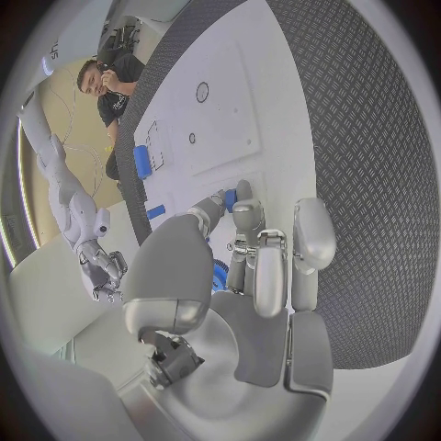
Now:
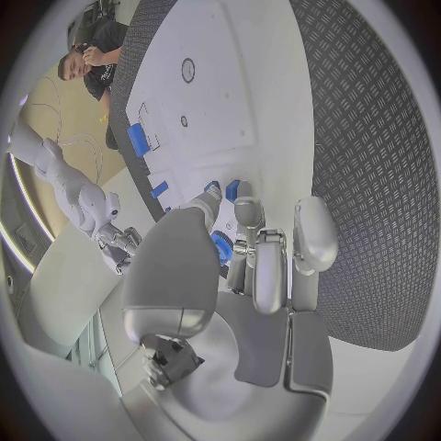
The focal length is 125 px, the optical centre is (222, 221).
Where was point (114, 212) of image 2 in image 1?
[102, 229]
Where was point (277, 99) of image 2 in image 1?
[279, 111]
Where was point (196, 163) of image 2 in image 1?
[198, 180]
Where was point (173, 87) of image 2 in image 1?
[186, 108]
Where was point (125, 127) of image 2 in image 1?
[130, 150]
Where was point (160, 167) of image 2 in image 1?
[159, 191]
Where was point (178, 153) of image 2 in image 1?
[181, 172]
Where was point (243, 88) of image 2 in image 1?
[250, 104]
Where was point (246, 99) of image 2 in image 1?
[252, 113]
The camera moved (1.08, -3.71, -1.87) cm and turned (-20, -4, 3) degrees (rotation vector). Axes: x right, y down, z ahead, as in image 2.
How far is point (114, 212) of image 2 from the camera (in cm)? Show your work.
Same point in image 1: (102, 229)
Lens distortion: too large to triangulate
Estimated depth: about 25.0 cm
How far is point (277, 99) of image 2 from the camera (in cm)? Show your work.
Same point in image 1: (279, 111)
Lens distortion: too large to triangulate
Estimated depth: about 7.5 cm
